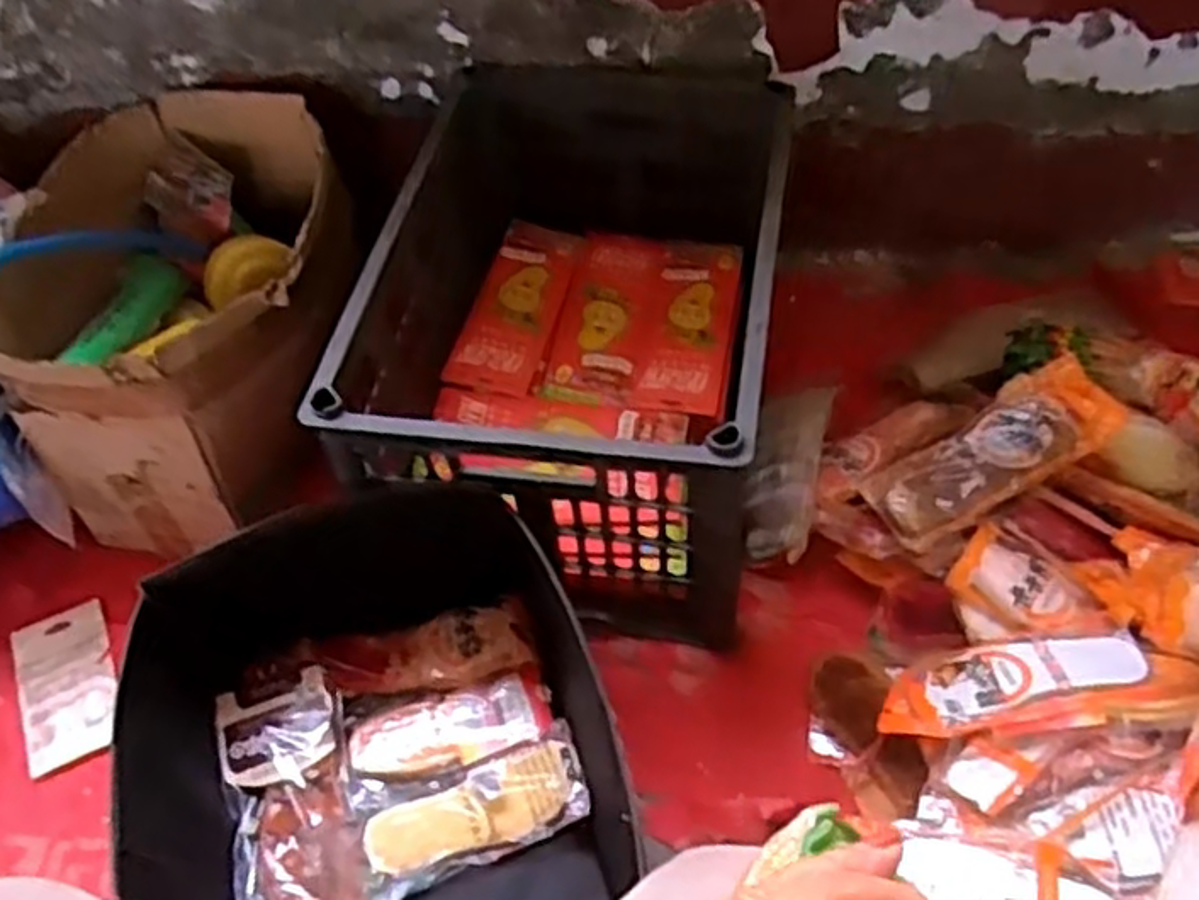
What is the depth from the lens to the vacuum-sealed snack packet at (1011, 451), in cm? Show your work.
Edge pixels: (890, 529), (1103, 387)
Physical size across the line of sight ≈ 22.8 cm
Size in pixels = √((1103 - 890)² + (529 - 387)²) = 256 px
Focal length ≈ 1060 px
Distance from the camera = focal length × physical size / size in pixels = 1060 × 22.8 / 256 = 94.4 cm
